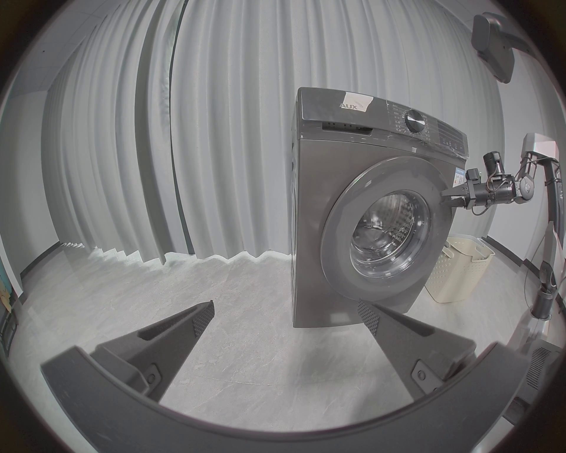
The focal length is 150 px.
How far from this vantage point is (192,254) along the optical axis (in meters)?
1.10

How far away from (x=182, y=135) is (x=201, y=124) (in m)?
0.14

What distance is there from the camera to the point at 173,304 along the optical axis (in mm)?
685

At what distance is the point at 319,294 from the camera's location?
49.3 cm

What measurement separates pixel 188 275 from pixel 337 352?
3.217ft

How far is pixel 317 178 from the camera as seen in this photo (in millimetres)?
340

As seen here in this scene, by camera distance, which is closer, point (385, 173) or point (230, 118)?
point (385, 173)

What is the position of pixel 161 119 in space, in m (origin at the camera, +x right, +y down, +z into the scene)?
(-0.719, -0.639, 0.646)

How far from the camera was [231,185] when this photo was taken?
0.92 metres

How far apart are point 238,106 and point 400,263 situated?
3.490ft

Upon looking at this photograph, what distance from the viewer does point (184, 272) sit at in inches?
37.17

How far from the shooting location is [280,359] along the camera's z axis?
0.48 metres

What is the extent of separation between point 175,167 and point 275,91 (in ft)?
2.39

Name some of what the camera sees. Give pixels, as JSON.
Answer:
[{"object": "cream laundry basket", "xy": [457, 269]}]

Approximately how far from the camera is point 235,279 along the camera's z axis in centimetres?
90.5

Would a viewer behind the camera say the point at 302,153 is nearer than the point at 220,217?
Yes

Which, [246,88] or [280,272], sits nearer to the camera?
[246,88]

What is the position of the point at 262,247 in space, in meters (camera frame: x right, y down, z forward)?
(-0.139, 0.154, 1.092)
